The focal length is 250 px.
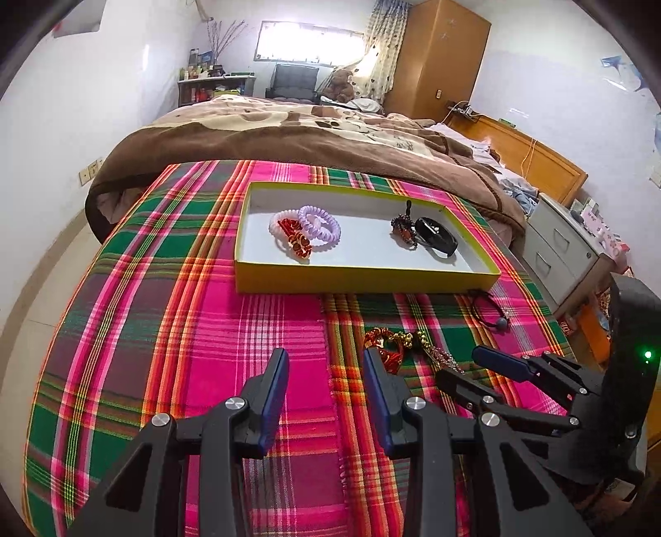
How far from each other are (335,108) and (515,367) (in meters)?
1.557

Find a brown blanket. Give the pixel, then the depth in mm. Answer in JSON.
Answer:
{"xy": [289, 136], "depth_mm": 719}

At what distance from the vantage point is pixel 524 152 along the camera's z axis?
110.8 centimetres

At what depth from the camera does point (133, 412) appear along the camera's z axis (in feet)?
0.369

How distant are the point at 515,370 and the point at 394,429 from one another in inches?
5.93

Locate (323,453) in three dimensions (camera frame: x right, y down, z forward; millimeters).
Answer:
(-2, 98, 128)

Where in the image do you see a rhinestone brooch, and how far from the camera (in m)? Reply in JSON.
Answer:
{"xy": [444, 355], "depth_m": 0.188}

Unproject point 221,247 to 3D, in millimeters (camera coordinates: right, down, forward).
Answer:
(-104, -40, 232)

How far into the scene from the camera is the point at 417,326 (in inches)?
8.33

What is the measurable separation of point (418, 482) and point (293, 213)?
0.278m

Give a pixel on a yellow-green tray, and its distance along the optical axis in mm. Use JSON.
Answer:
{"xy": [364, 283], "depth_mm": 213}

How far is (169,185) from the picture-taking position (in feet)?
0.968

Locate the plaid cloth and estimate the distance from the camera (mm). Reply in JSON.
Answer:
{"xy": [165, 331], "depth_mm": 159}

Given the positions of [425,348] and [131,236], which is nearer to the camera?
[425,348]

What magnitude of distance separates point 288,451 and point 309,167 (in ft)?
1.385

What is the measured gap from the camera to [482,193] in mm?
806

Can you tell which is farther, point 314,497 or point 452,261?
point 452,261

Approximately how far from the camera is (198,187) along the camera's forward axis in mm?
311

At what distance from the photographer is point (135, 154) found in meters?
0.514

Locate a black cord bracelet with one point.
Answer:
[488,308]

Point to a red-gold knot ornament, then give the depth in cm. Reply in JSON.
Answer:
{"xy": [388, 341], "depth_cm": 19.3}

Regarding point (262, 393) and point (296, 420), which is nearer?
point (262, 393)

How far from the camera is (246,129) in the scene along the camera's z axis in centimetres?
66.2
